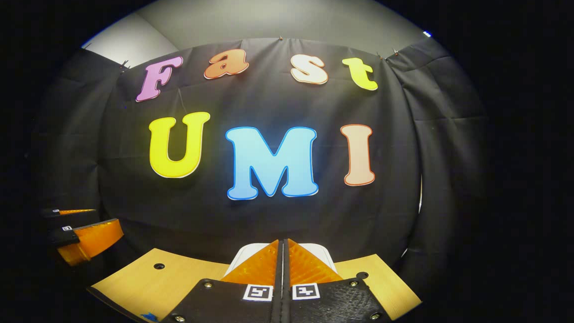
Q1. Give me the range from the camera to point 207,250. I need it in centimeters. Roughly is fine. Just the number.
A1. 52

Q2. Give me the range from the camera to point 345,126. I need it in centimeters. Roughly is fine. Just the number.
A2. 64

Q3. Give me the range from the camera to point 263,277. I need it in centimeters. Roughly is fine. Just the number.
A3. 7

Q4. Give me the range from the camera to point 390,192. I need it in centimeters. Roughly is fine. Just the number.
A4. 64

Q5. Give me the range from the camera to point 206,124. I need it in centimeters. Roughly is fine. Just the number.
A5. 55

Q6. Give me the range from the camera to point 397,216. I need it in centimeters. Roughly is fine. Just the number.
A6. 62

